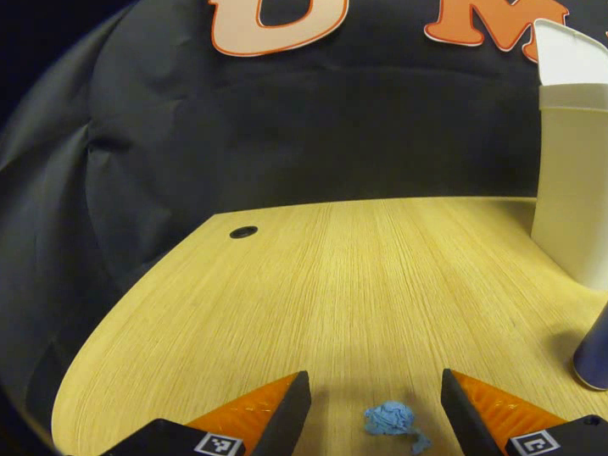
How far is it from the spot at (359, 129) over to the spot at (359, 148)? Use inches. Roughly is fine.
approximately 2 in
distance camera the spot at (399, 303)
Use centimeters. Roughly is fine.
approximately 26 cm
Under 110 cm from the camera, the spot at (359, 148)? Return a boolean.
true
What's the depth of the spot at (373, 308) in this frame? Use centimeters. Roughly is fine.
approximately 26 cm
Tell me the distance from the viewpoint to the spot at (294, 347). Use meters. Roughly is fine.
approximately 0.23 m
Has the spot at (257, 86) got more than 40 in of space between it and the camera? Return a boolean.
false
